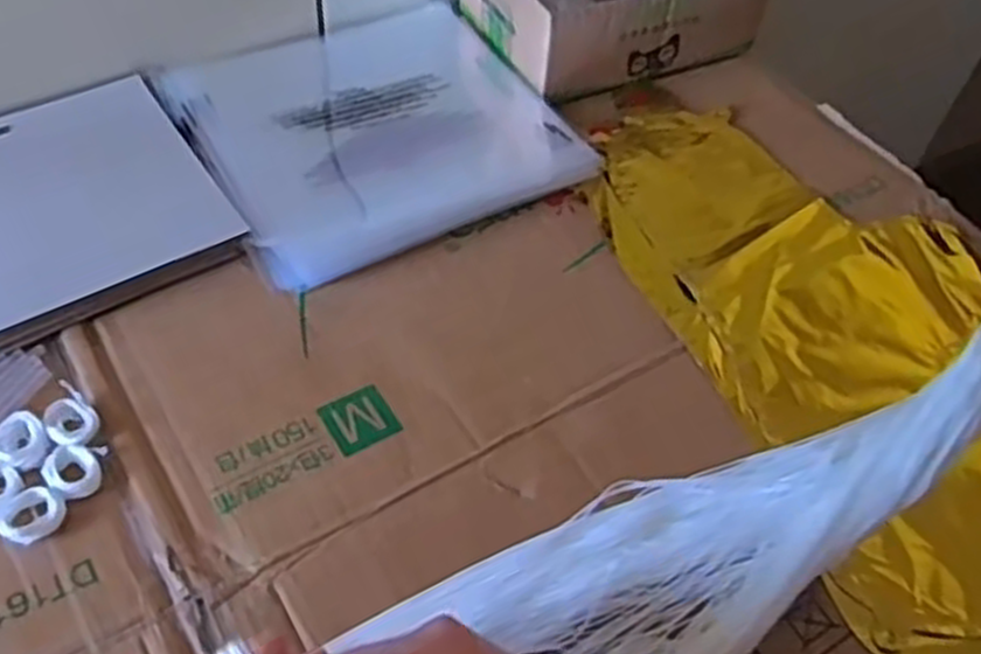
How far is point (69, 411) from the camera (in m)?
0.451
